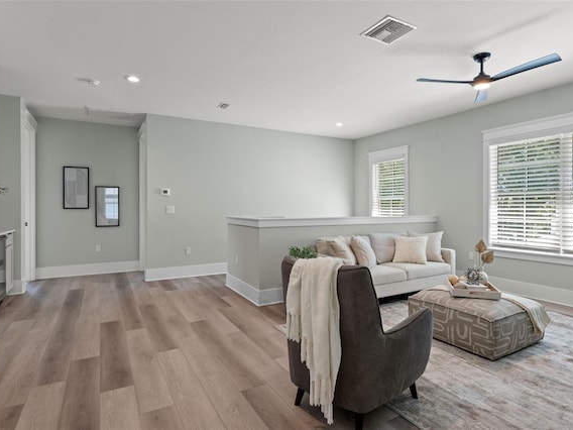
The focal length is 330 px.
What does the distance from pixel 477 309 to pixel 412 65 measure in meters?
2.60

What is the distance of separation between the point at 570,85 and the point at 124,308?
623 cm

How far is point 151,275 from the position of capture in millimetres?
5675

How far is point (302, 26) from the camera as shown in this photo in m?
2.89

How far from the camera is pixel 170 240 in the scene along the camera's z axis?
5.85 metres

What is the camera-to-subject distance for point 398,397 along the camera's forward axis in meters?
2.18

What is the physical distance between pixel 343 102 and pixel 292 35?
213 cm

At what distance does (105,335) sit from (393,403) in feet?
9.00

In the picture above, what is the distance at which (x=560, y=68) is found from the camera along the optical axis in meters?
3.65

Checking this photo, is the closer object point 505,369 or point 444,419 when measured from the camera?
point 444,419

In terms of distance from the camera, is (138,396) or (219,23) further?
(219,23)

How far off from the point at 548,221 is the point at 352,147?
14.1 feet

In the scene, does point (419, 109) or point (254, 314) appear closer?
point (254, 314)

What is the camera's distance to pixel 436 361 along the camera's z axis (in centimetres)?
267

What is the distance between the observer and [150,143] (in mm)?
5679

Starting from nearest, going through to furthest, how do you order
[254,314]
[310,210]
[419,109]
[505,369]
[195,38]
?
1. [505,369]
2. [195,38]
3. [254,314]
4. [419,109]
5. [310,210]

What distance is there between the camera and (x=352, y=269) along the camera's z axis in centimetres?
171

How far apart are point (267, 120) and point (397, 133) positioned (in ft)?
8.63

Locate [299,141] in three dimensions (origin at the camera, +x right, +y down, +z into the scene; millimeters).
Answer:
(275, -1569, 7163)

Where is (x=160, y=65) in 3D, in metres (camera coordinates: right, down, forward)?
(-1.37, -1.64, 3.70)

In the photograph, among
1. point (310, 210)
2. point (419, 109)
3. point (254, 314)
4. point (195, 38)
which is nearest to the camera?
point (195, 38)

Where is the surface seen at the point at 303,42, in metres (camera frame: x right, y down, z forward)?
(0.16, -1.63, 3.17)

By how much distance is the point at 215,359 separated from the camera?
9.11 feet
